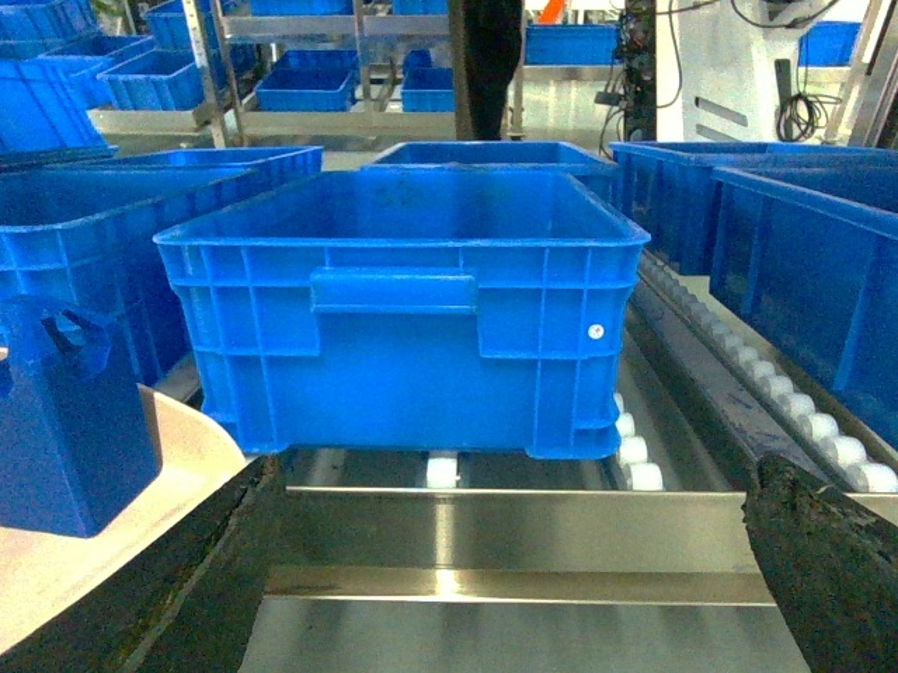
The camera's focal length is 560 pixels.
Input: Lining up with the beige tray @ (x=48, y=571) — what's the left/right and up/down move for the gripper? Round it. Reply in plain English.
Output: I'd say 17 centimeters to the left and 11 centimeters down.
Input: Need depth of the beige tray @ (x=48, y=571) from the camera. Round it. Reply in plain English.
Output: About 22 centimeters.
